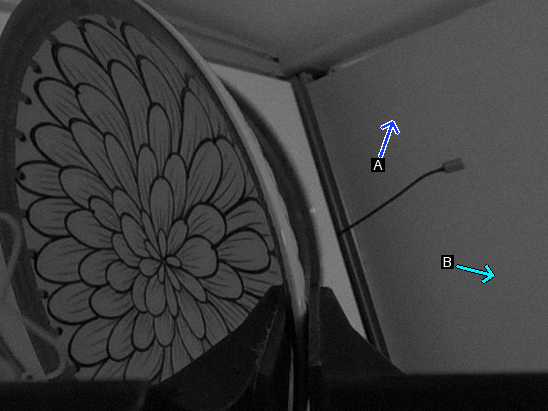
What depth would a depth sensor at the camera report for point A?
I'd say 914 millimeters.
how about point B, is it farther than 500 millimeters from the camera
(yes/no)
Yes
